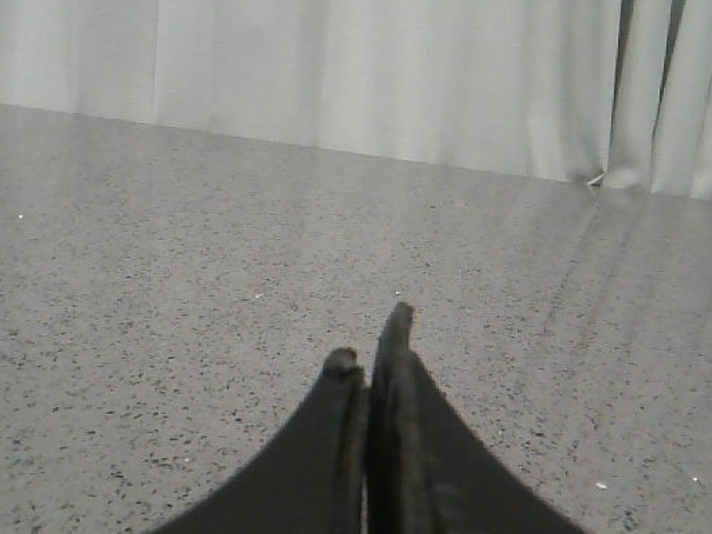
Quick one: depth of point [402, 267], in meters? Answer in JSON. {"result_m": 0.465}
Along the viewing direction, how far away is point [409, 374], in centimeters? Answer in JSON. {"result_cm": 10.6}
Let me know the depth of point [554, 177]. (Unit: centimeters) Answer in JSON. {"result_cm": 79.4}
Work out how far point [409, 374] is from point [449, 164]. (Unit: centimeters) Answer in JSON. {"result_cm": 70.6}
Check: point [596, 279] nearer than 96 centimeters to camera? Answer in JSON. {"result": true}
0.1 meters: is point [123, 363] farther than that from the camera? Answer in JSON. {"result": true}
